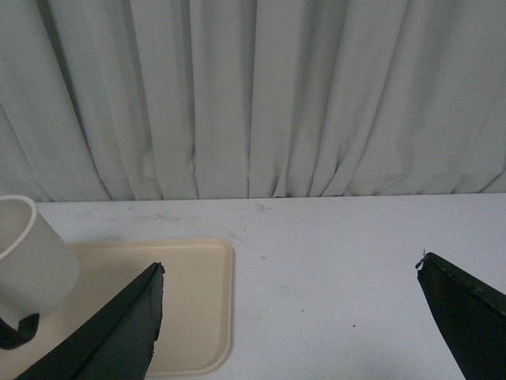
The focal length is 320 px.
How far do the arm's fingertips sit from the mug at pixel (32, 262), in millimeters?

278 mm

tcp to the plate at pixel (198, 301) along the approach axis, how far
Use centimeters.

21.4 cm

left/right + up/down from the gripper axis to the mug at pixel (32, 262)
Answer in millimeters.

Left by 208 mm, down by 125 mm

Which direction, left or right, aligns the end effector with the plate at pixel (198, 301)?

Left

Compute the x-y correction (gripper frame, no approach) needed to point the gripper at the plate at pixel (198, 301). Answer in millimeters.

Left by 81 mm, down by 263 mm

